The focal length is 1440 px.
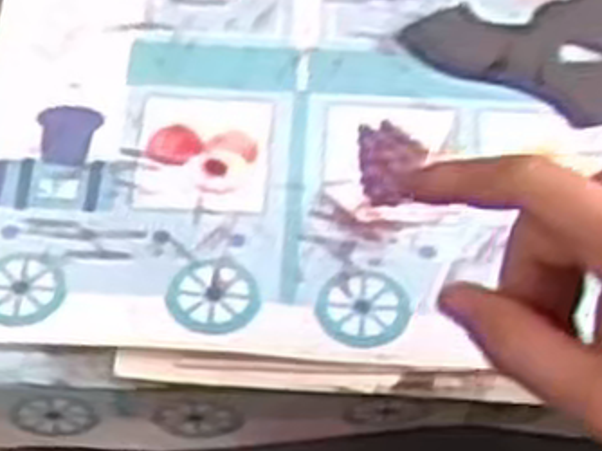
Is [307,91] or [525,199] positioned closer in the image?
[525,199]

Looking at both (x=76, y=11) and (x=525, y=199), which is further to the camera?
(x=76, y=11)

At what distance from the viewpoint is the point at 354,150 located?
2.186 feet

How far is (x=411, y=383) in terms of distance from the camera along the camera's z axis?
0.60m

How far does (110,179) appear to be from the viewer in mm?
650

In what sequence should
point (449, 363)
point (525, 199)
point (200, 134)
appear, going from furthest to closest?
point (200, 134)
point (449, 363)
point (525, 199)

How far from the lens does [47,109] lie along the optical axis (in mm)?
673

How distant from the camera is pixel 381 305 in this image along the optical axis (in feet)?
2.02

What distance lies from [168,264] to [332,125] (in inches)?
4.24

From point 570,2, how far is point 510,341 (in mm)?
288

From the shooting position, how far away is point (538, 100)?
0.68 metres

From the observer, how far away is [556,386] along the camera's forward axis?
0.47m

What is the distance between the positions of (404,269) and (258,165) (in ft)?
0.28

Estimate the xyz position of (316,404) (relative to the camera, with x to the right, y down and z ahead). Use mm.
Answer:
(7, 77, 616)

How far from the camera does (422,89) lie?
68.7 cm

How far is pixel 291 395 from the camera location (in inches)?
24.02

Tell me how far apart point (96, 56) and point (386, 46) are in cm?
13.9

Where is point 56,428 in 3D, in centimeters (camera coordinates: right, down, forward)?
(-10.9, 9.1, 63.4)

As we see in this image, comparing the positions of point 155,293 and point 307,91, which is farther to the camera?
point 307,91

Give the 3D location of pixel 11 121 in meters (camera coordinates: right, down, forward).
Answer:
(-0.134, -0.048, 0.666)

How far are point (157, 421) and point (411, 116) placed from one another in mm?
184

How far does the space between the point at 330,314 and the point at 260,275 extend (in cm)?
3.6

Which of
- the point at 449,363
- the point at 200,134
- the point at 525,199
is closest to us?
the point at 525,199
